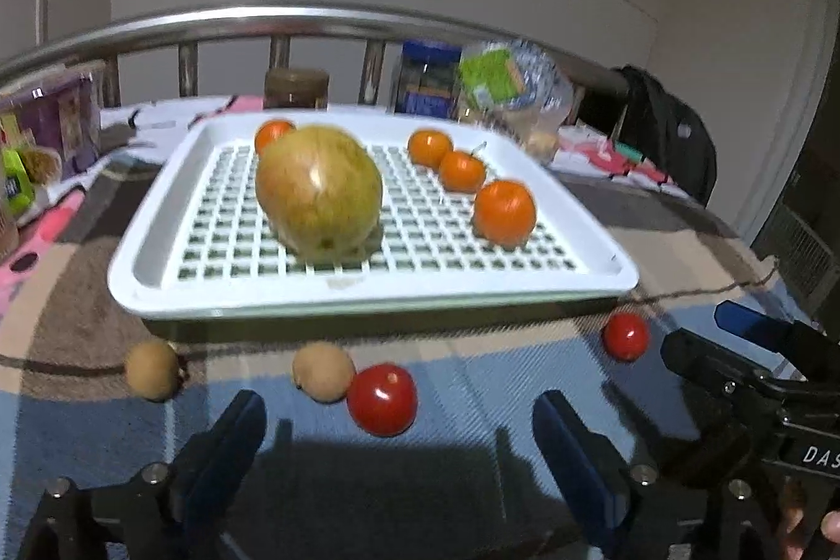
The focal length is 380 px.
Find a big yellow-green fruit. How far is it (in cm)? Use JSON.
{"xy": [319, 187], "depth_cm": 17.1}
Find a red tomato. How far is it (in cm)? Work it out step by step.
Position in the image: (381, 396)
Endpoints: (346, 400), (416, 400)
Apparent span = 416 - 346 = 70 px
True span ≈ 2.8 cm
Depth = focal length * true span / apparent span = 380 * 2.8 / 70 = 15.2 cm
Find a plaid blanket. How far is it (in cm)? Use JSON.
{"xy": [429, 547], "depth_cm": 12.1}
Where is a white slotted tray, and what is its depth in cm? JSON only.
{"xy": [199, 251], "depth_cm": 20.4}
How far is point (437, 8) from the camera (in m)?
1.27
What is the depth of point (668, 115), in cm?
59.8
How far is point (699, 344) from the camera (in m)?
0.12
